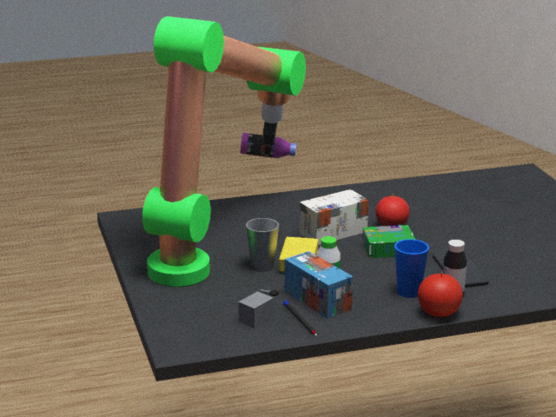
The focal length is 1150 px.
**For the log: distance between the point at (228, 135) and the box located at (334, 215)? Reply in plain English.**
Estimated: 3.01 metres.

**Is the box located at (334, 215) in excess of 2 metres from the lens? Write 1 for yes and 0 for no.**
1

**Ranking the pen located at (299, 317) and the point at (228, 135) by distance from the camera, which comes out farther? Reply in plain English.**
That's the point at (228, 135).

**Tell me: the point at (254, 317) or the point at (274, 45), which is nearer the camera? Reply in plain English.**
Closer: the point at (254, 317)

**When you look at this picture and think about how far things are from the camera, which would you say is nearer, the bottle located at (455, 262) or the point at (401, 168)? Reply in plain English.**
The bottle located at (455, 262).

**The block located at (255, 309) — depth? Reply in plain English.**
It's 2.12 metres away.

